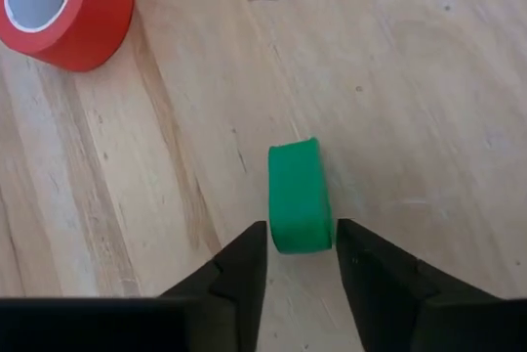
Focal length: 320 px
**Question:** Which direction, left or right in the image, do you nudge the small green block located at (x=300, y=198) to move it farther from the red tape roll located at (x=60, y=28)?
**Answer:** right

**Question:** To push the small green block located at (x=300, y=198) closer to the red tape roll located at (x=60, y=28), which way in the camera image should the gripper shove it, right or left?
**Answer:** left

